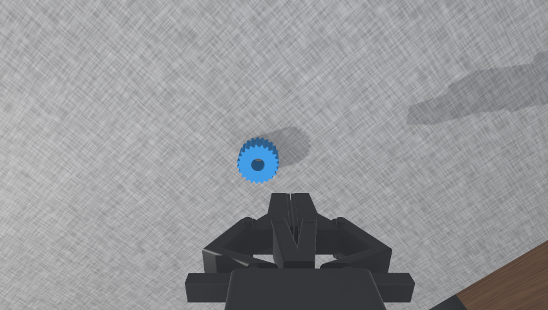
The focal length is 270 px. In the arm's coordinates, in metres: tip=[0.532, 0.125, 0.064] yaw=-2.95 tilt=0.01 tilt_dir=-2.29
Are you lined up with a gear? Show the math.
Gear: at (256, 166)
Where the gripper would land: (283, 155)
Gap right in the image ~ -0.022 m
Gap up in the image ~ -0.005 m
Image right, in the arm's axes = (cos(yaw), sin(yaw)) = (cos(-2.95), sin(-2.95)) = (-0.982, -0.190)
Image up, in the arm's axes = (-sin(yaw), cos(yaw)) = (0.190, -0.982)
Move = gap right * image right + gap up * image up = -0.022 * (-0.982, -0.190) + (-0.005) * (0.190, -0.982) = (0.021, 0.009) m
Target = tip + move = (0.532, 0.125) + (0.021, 0.009) = (0.553, 0.134) m
Length of the move = sqrt(0.021**2 + 0.009**2) = 0.023 m
Lined up (within 0.02 m)? 0.023 >= 0.02, so no
